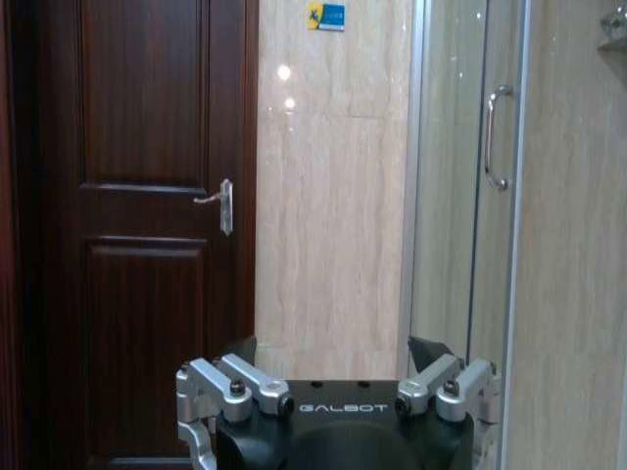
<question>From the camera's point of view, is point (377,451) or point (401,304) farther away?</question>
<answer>point (401,304)</answer>
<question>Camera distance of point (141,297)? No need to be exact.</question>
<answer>111cm</answer>
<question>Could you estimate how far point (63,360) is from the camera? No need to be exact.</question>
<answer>110cm</answer>
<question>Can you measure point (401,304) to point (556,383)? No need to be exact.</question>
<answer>64cm</answer>
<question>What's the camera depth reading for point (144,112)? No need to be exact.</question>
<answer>109cm</answer>
